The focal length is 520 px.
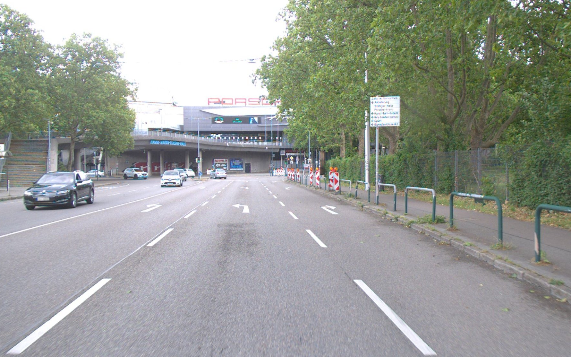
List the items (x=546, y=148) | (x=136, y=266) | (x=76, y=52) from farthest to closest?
(x=76, y=52), (x=546, y=148), (x=136, y=266)

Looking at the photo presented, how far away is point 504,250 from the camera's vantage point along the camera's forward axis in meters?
9.24

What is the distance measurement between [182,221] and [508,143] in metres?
11.7

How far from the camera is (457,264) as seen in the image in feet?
28.3

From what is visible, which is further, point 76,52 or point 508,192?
point 76,52

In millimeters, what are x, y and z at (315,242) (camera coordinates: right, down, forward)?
(634, 1281, 10826)

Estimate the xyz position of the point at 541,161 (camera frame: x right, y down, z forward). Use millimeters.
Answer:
(7836, -513, 15651)

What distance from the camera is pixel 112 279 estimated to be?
281 inches

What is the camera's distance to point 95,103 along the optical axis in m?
60.5

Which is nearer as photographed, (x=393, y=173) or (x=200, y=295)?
(x=200, y=295)

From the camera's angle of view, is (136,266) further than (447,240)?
No

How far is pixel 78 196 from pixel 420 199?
589 inches

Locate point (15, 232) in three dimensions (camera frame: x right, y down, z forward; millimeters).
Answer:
(-6467, 1224, 12611)

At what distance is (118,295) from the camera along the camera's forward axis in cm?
624

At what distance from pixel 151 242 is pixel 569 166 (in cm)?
1146

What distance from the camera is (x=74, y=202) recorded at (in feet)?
70.5

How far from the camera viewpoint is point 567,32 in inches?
435

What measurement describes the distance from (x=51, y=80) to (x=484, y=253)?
196 ft

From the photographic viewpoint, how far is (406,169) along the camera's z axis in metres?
30.3

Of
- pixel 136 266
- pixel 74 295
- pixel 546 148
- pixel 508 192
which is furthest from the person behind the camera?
pixel 508 192

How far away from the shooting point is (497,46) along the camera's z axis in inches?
712

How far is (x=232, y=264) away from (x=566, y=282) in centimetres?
481

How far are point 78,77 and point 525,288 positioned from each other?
5830 cm
